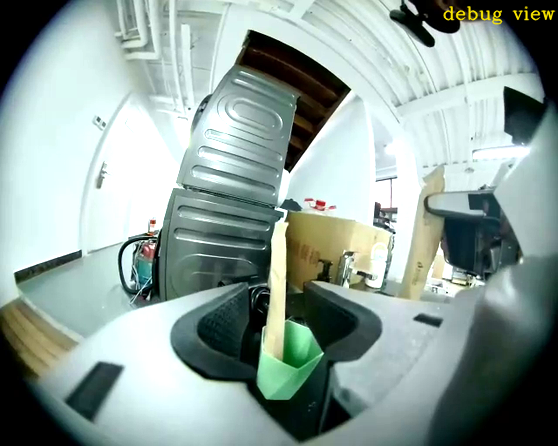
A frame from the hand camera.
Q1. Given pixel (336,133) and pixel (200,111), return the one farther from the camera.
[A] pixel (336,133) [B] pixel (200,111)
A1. A

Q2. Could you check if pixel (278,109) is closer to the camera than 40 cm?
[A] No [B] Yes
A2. A

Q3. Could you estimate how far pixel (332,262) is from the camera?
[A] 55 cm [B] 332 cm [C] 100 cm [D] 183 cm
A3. A

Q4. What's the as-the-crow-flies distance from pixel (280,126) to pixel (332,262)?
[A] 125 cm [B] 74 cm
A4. B

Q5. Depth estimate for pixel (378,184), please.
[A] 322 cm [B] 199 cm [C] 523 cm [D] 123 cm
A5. C

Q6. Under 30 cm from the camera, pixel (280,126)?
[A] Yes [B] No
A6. B

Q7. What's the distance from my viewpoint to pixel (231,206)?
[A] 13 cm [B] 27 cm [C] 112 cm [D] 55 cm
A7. D

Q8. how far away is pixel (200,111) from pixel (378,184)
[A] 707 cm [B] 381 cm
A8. A

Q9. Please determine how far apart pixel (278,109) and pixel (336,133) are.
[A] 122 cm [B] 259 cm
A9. A

